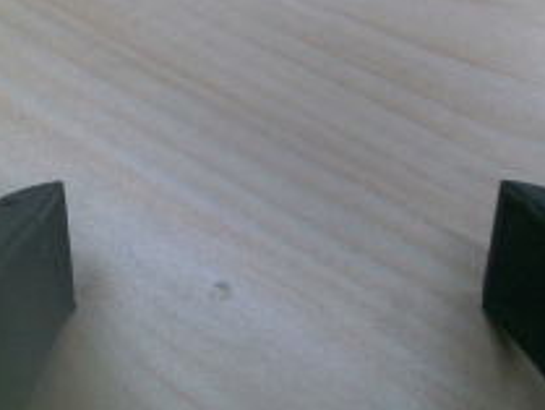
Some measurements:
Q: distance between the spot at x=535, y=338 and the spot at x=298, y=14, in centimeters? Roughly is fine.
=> About 9 centimeters
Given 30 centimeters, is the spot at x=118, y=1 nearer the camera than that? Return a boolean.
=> True
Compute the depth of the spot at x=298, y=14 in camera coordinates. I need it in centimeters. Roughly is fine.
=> About 14 centimeters
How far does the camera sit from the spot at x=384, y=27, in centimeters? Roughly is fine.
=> About 14 centimeters
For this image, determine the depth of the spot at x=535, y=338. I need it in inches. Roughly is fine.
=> About 3 inches
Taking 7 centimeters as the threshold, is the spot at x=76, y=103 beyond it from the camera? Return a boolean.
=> True
